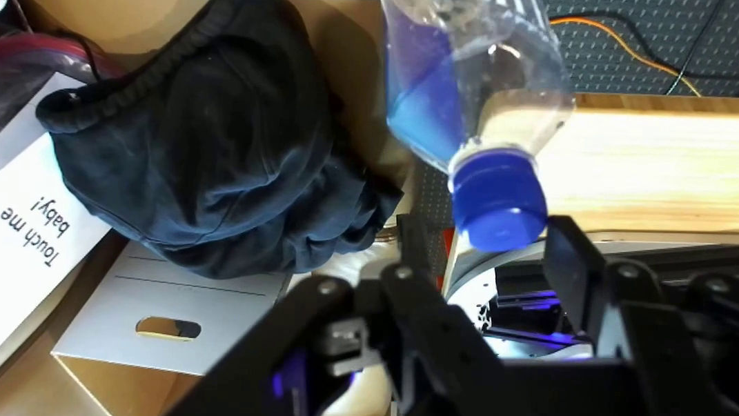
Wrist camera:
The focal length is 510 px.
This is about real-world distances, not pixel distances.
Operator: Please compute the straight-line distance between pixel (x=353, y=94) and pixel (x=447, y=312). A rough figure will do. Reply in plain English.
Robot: It's about 22 inches.
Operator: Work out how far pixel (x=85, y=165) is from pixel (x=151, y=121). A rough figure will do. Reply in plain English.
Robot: Somewhere around 4 inches.
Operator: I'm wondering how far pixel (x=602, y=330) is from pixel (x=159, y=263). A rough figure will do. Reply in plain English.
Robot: 35 inches or so.
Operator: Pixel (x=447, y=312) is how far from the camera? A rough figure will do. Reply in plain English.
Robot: It's about 4 inches away.
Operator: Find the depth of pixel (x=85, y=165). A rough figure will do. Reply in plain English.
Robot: It's about 24 inches away.
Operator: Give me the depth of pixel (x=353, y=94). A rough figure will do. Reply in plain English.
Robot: The camera is 25 inches from pixel (x=353, y=94).
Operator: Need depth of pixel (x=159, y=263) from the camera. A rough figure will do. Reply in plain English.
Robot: 35 inches or so.
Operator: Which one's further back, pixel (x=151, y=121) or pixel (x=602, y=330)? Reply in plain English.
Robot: Farther: pixel (x=151, y=121)
